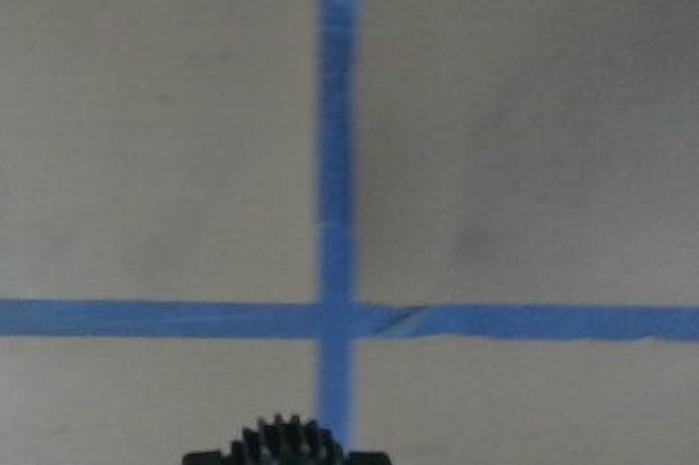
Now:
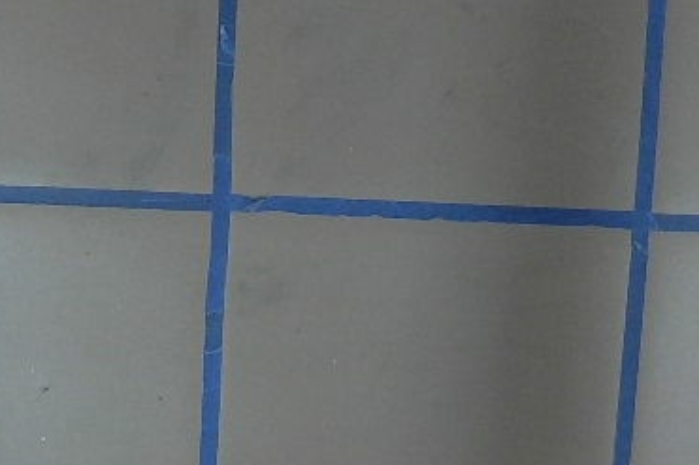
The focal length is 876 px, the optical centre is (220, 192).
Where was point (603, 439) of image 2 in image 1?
out of view
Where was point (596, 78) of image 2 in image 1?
out of view
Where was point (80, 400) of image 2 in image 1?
out of view
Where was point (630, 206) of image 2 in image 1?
out of view
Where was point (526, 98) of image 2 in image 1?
out of view
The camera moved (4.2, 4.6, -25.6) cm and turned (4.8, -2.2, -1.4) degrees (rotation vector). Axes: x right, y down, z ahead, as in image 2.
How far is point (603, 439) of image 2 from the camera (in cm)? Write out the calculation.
Same point in image 1: out of view, so can't triangulate
Depth: about 50.4 cm
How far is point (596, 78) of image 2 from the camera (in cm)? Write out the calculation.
Same point in image 1: out of view, so can't triangulate
Depth: about 48.9 cm
